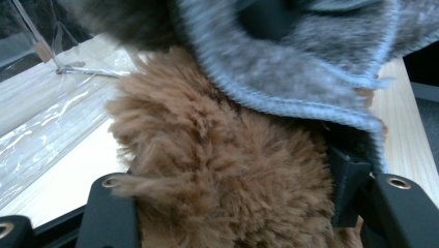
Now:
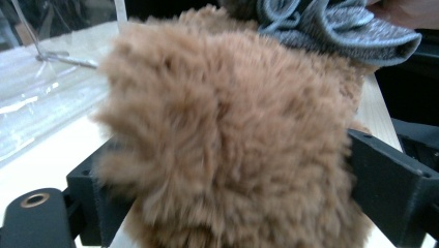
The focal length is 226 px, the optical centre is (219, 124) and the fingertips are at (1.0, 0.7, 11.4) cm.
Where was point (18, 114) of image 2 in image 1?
[48, 127]
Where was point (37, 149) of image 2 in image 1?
[67, 158]
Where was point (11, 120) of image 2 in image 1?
[43, 133]
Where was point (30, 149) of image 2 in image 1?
[60, 159]
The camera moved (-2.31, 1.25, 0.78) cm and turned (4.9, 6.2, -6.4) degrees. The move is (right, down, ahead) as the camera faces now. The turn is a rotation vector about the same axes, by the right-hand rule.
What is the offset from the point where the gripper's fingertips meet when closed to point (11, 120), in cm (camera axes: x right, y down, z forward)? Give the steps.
In image 1: (43, 133)
Lens distortion: small, but there's too little parallax to triangulate reliably
Depth by eye ≈ 23.7 cm
Right of the camera ≈ -22.1 cm
Down from the camera ≈ -0.4 cm
From the fingertips = (right, down, depth) - fingertips = (-22.1, -0.4, 23.7) - (1.0, 0.7, 11.4) = (-23.1, -1.1, 12.3) cm
Is that point where the fingertips would close? no
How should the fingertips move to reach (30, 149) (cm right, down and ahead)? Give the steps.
In image 1: (60, 159)
Lens distortion: small
Without the rotation = (60, 159) rotated by (-4.9, -6.2, 6.4) degrees = (13, 162)
Shift in x = 13 - 30 = -17 px
Pixels from centre = 13 - 219 = -206 px
Depth = (focal length * move right - pixels from centre * move ahead) / shift = (226 * (-2.31) - (-206) * 0.78) / (-17) = (-522.06 - (-160.68)) / (-17) = -361.38 / (-17) = 21.3 cm
Right of the camera ≈ -18.1 cm
Down from the camera ≈ 2.4 cm
From the fingertips = (right, down, depth) - fingertips = (-18.1, 2.4, 21.3) - (1.0, 0.7, 11.4) = (-19.1, 1.7, 9.9) cm
Is that point where the fingertips would close? no
